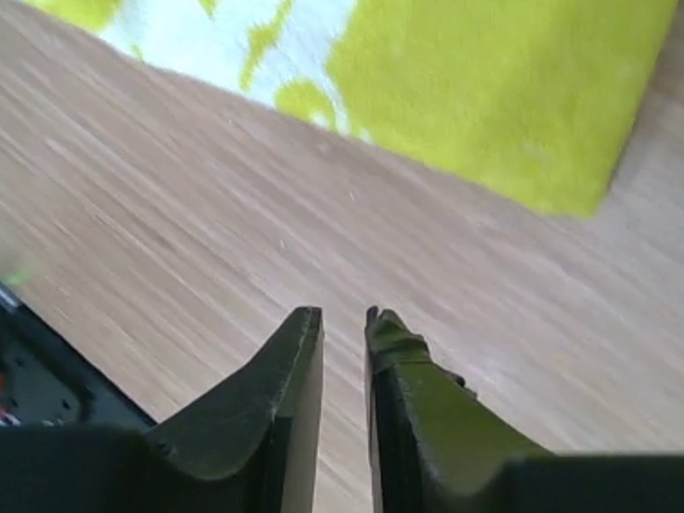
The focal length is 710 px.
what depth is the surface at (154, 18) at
Close to 24.6 centimeters.

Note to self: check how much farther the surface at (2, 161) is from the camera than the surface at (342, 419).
Around 6.0 centimeters deeper.

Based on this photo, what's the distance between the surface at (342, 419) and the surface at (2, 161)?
It comes to 22.2 centimeters.

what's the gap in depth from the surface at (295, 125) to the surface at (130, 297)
Just about 9.8 centimeters.

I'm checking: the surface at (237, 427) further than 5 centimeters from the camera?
Yes.

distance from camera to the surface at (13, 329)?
It's roughly 42.0 centimeters from the lens.

